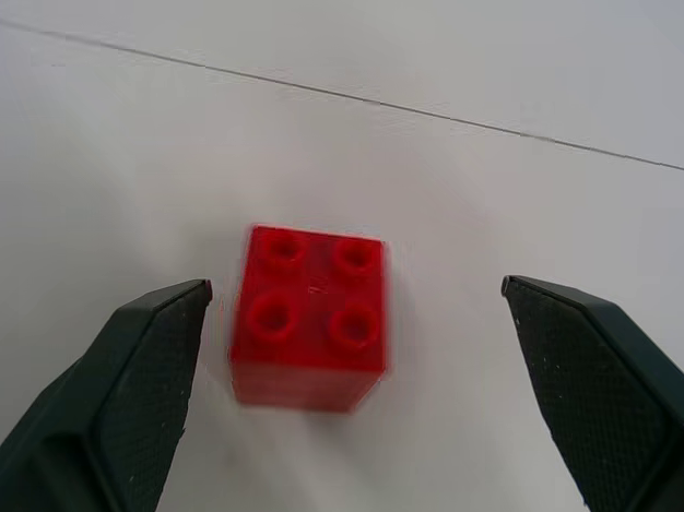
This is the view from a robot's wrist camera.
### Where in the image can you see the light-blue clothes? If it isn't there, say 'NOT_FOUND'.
NOT_FOUND

